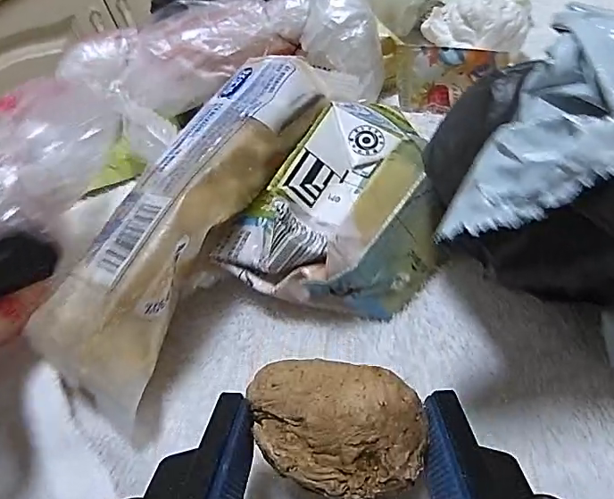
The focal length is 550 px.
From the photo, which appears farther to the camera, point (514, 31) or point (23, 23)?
point (23, 23)

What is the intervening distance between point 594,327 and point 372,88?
126mm

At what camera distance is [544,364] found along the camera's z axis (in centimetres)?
13.4

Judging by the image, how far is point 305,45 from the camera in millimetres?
219

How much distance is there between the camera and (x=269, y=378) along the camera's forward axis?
0.396 ft

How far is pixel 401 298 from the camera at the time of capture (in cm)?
16.0

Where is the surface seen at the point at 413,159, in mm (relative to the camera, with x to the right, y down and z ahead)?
(32, -27, 163)

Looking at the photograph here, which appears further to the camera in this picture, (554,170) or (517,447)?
(517,447)

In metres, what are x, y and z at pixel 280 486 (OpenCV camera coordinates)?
(-0.007, 0.061, 0.133)

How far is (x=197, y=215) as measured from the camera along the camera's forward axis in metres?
0.17

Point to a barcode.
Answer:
[134, 232]

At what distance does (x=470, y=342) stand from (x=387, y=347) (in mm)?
24

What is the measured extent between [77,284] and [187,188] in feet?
0.15

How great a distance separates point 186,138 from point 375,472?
120 mm

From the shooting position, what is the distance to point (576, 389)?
0.13 meters

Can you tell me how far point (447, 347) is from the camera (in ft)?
0.48

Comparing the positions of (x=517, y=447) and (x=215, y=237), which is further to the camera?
(x=215, y=237)

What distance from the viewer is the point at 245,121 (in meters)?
0.17
